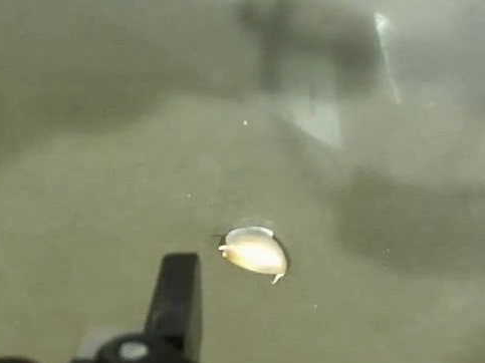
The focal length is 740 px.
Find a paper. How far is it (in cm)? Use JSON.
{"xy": [258, 253], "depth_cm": 33.4}
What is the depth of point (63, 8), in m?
0.284
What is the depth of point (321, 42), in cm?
28.6
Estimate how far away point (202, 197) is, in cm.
32.4
